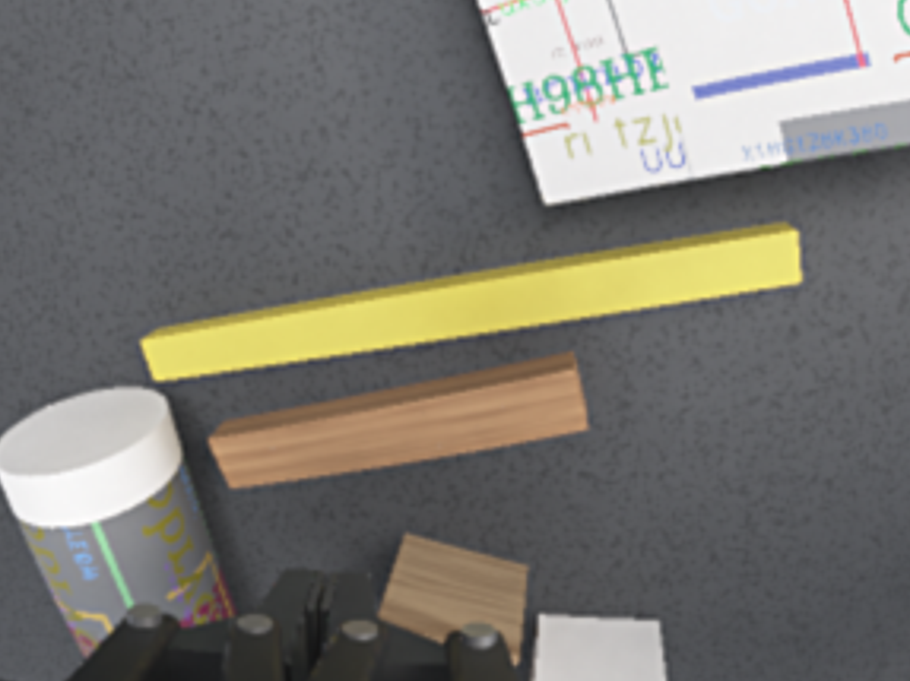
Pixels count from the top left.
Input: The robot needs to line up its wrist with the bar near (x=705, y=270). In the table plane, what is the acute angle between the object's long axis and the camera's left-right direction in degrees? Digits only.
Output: 12
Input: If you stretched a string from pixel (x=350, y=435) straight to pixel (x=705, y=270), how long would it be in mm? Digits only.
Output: 97
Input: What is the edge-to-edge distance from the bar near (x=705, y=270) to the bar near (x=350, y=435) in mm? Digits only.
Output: 12
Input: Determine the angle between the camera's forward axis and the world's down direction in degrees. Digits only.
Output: 23
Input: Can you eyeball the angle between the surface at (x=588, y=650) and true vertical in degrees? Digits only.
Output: 0
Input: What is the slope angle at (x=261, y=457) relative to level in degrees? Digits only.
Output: 0
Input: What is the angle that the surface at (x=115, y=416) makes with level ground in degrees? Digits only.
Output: 90
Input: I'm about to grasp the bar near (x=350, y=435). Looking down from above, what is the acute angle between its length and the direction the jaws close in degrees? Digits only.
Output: 19
